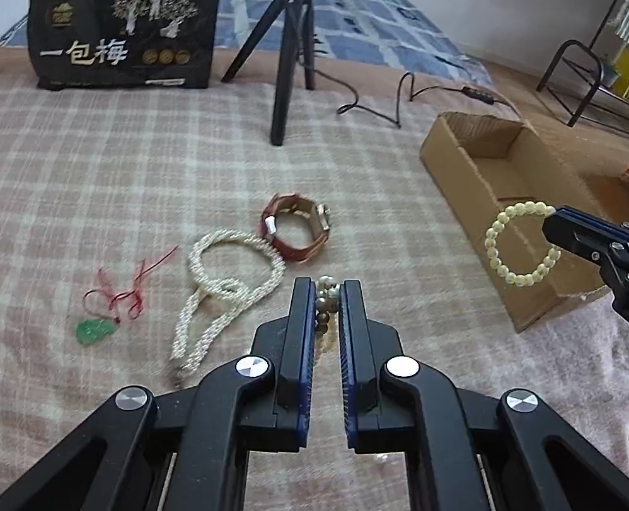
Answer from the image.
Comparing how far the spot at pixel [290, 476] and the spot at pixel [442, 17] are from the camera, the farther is the spot at pixel [442, 17].
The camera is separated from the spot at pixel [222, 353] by 26 cm.
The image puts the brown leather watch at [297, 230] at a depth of 34 cm.
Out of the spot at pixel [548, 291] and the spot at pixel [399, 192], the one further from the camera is the spot at pixel [399, 192].
